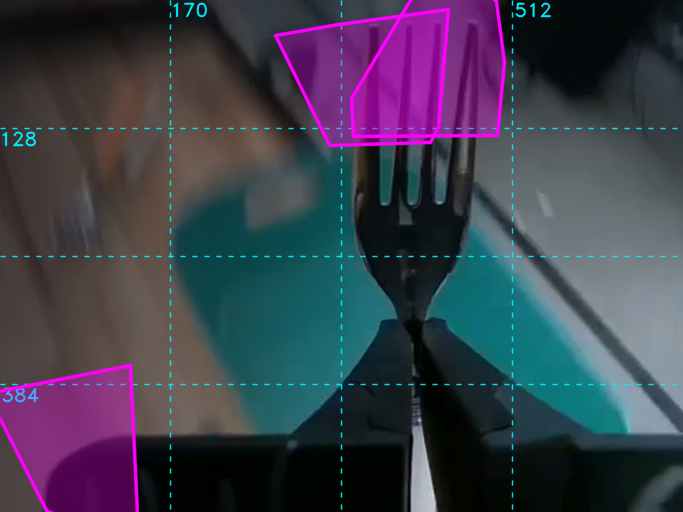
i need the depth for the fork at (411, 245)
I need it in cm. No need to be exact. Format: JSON {"answer_cm": 10}
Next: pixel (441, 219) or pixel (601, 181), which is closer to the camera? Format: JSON {"answer": "pixel (441, 219)"}
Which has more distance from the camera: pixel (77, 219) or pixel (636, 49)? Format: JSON {"answer": "pixel (636, 49)"}
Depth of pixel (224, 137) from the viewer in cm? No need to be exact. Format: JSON {"answer_cm": 47}
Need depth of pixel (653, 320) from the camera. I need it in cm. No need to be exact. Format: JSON {"answer_cm": 158}
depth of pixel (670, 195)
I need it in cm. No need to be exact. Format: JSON {"answer_cm": 199}
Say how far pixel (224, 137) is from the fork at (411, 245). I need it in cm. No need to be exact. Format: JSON {"answer_cm": 41}
